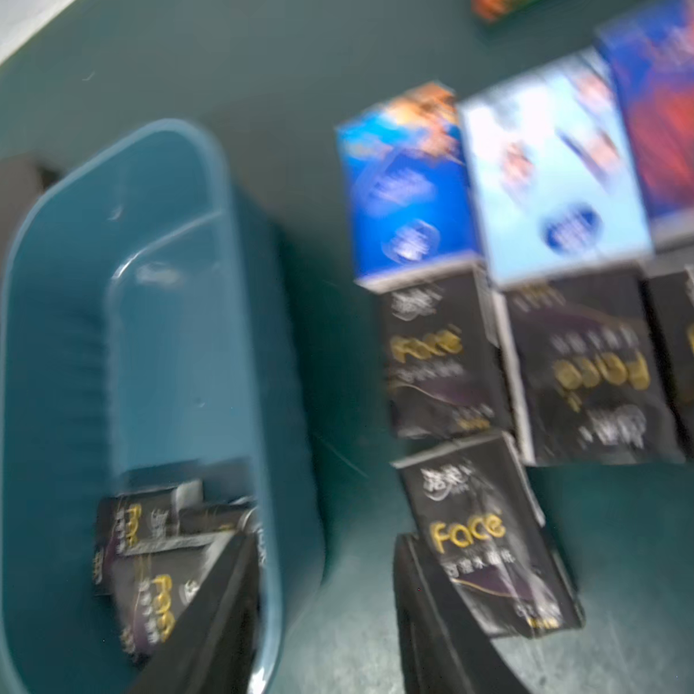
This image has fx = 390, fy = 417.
Compared with the jaws, the lone black pack at (x=487, y=541) is off to the right.
